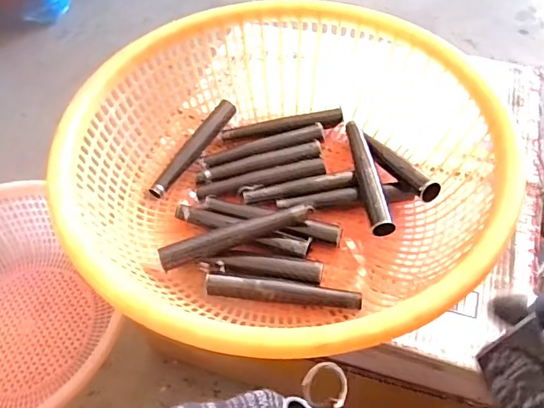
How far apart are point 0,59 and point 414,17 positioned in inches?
39.98

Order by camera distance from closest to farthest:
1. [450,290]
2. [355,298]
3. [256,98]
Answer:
1. [450,290]
2. [355,298]
3. [256,98]

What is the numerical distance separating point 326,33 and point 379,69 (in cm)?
7.5

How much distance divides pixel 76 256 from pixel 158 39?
27.5 centimetres

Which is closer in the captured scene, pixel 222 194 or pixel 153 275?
pixel 153 275

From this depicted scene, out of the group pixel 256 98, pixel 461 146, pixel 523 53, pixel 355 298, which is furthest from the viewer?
pixel 523 53

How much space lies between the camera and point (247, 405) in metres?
0.23

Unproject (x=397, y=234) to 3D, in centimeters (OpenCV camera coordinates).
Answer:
(13.4, 3.2, 50.4)

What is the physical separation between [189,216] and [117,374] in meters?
0.37

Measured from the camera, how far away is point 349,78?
566 mm

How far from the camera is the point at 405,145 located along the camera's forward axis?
21.47 inches

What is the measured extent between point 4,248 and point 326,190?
24.41 inches

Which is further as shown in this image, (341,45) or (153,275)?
(341,45)

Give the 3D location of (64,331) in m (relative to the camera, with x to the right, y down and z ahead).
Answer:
(-0.338, 0.207, 0.763)

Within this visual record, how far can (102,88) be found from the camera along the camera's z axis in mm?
474

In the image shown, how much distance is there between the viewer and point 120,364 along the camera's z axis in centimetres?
72.2

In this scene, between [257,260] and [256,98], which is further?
[256,98]

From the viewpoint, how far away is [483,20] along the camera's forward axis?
1153mm

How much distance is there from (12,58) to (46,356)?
76.7cm

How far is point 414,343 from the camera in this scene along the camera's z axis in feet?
1.42

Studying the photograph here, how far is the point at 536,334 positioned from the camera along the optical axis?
0.682 ft

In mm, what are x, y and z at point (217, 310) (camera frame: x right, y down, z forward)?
(-52, 102, 451)

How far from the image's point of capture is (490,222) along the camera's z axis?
35.7cm
